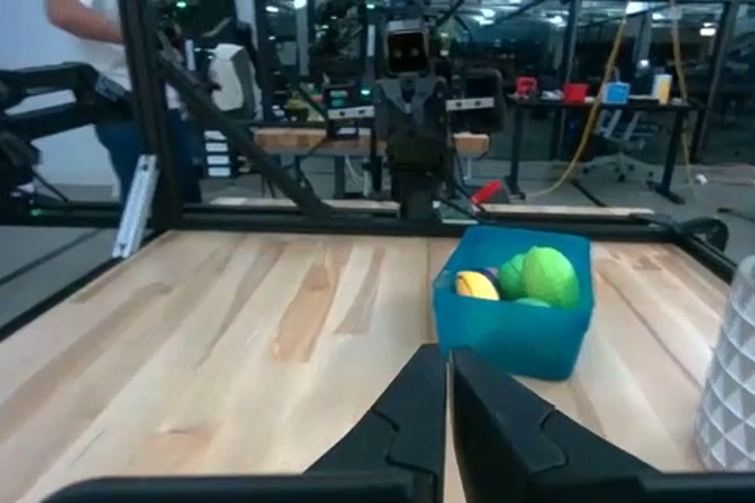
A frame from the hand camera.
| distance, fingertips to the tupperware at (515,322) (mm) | 280 |
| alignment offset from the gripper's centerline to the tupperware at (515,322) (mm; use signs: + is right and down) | 66, 110 |
